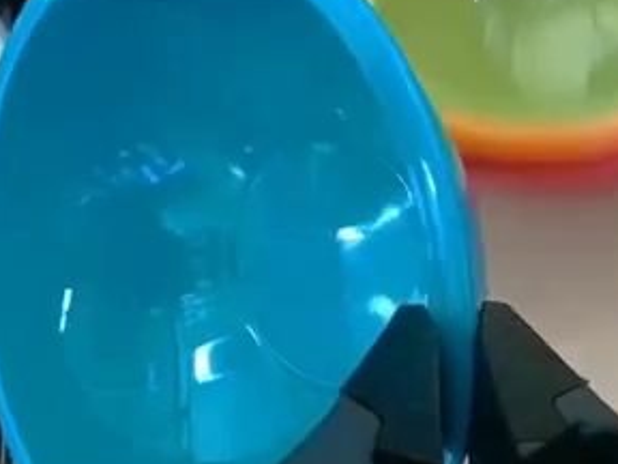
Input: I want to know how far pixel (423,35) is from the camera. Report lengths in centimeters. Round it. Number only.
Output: 34
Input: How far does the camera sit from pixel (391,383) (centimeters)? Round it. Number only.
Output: 8
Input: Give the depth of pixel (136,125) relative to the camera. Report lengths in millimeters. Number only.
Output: 178
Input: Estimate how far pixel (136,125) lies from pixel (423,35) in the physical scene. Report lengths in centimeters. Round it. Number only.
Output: 20
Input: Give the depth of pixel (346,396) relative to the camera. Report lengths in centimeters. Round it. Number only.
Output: 7
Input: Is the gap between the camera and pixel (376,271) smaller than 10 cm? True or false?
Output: False
